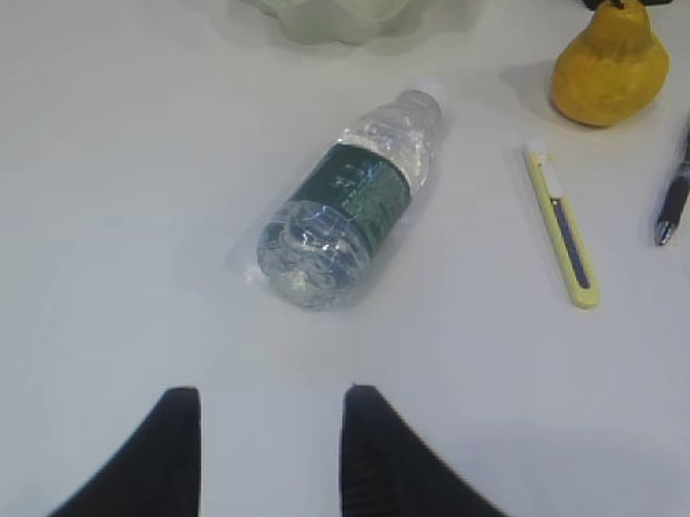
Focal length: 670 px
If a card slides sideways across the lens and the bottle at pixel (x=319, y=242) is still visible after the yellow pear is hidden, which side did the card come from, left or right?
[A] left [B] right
[B] right
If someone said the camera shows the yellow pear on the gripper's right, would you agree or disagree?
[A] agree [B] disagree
[A] agree
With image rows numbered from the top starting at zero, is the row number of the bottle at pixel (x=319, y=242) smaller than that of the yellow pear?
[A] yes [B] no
[B] no
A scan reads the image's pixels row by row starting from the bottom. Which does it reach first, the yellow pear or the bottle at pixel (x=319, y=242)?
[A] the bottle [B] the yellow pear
[A] the bottle
